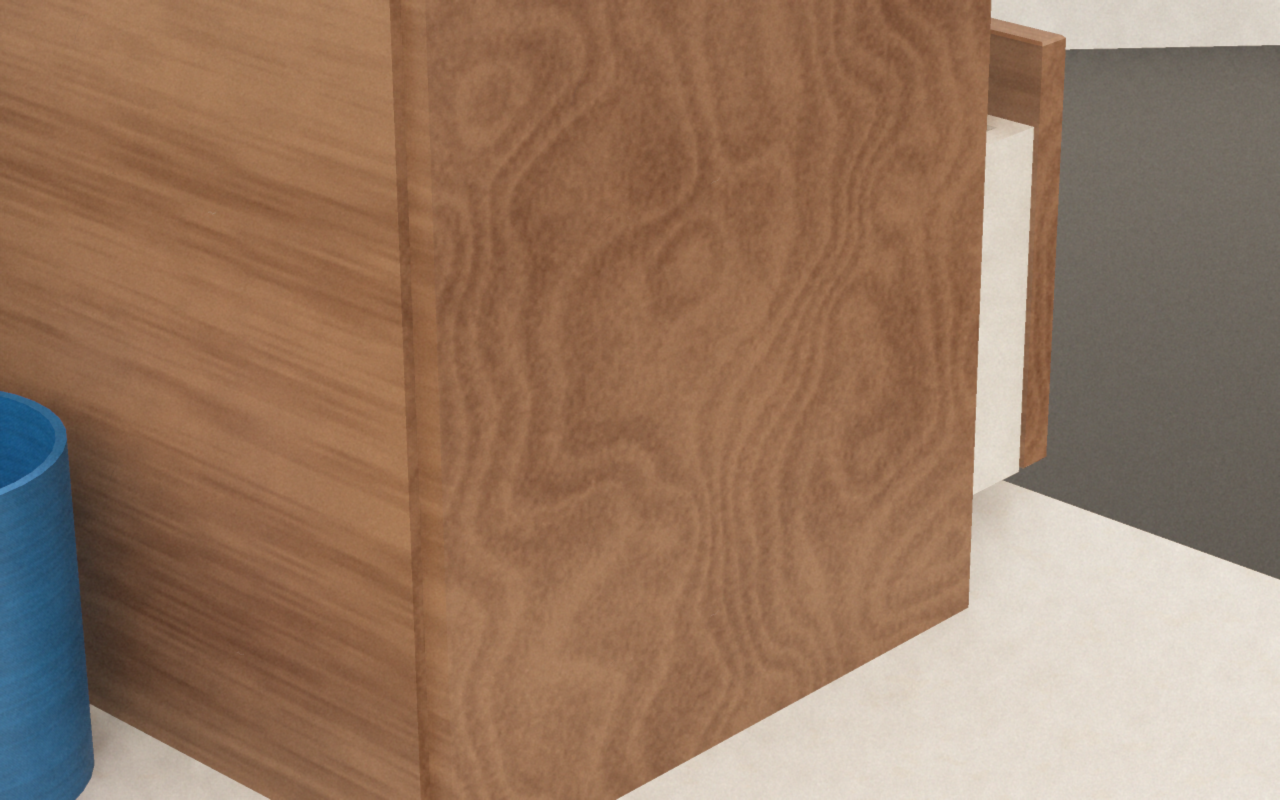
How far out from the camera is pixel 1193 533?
3.066m

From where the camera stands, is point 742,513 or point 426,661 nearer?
point 426,661

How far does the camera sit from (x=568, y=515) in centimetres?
84.0

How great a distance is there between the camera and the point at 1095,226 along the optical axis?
12.571 ft

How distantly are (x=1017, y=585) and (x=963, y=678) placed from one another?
0.064 meters

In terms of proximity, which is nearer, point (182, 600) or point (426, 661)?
point (426, 661)

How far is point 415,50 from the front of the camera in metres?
0.759

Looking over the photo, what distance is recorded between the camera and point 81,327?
884 millimetres

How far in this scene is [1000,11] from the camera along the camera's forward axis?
4450mm

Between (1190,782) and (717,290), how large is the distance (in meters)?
0.192

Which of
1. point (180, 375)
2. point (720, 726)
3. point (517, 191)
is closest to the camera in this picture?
point (517, 191)

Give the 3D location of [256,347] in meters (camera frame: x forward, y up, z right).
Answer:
(0.831, 0.014, -0.099)

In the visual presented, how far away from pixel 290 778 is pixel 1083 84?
3.560 meters

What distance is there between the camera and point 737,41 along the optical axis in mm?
838

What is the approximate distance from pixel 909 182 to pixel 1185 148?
10.655 feet

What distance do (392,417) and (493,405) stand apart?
2.6 centimetres

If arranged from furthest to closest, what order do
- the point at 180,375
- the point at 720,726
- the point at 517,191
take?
1. the point at 720,726
2. the point at 180,375
3. the point at 517,191

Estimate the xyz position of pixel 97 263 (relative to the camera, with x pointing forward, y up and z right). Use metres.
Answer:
(0.870, 0.037, -0.146)

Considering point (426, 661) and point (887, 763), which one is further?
point (887, 763)

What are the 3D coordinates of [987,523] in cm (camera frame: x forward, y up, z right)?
(104.7, -4.0, 11.3)

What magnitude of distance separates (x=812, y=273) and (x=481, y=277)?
5.13 inches

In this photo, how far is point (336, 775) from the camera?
0.864m

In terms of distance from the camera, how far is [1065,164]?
403.5cm
